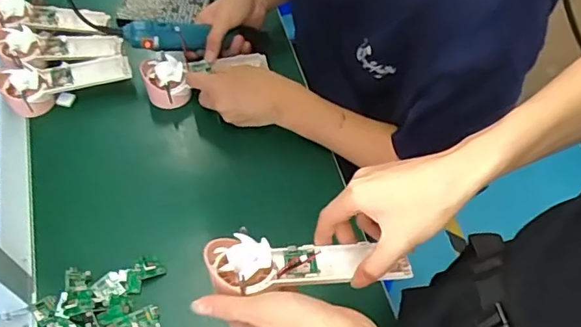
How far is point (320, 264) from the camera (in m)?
0.422
